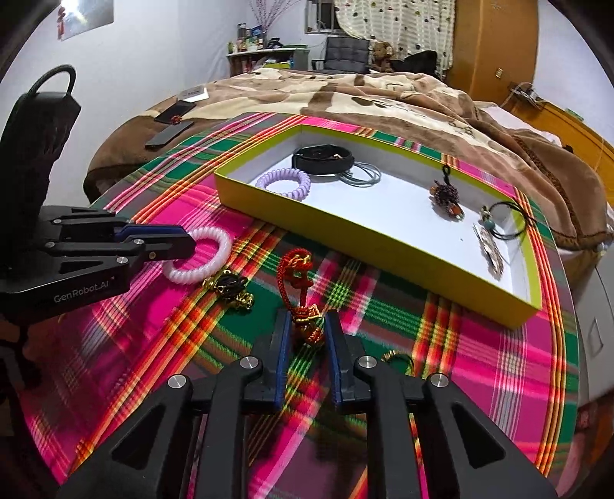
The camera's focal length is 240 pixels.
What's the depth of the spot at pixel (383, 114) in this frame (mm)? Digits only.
579
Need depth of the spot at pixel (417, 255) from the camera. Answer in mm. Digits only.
132
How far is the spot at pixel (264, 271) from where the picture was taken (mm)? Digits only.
160
